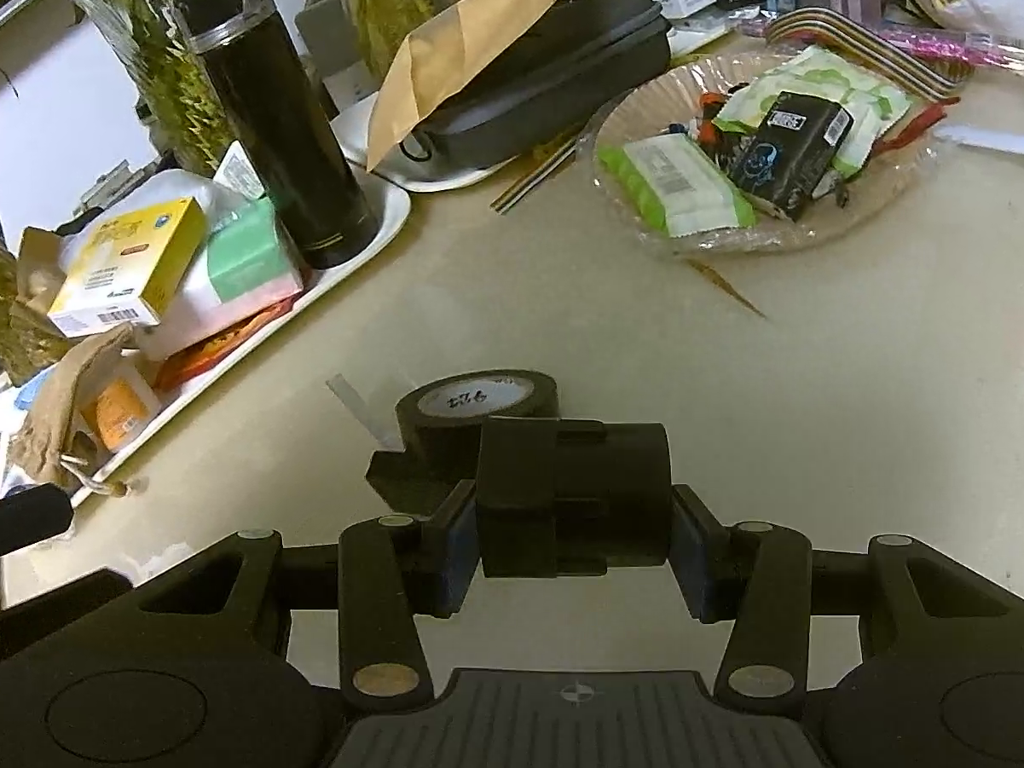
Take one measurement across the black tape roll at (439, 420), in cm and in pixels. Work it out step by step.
Real span ≈ 7.1 cm
Edges: (405, 444), (558, 397)
Span in the image = √((558 - 405)² + (444 - 397)²) = 160 px
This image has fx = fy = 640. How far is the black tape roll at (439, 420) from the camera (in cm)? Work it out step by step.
Distance = focal length · real span / span in the image = 640 · 7.1 / 160 = 28.4 cm
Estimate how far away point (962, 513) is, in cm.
22.0
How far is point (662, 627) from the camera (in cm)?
22.6
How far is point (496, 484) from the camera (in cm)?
11.8
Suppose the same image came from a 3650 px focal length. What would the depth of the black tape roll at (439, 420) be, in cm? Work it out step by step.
Distance = focal length · real span / span in the image = 3650 · 7.1 / 160 = 162.0 cm
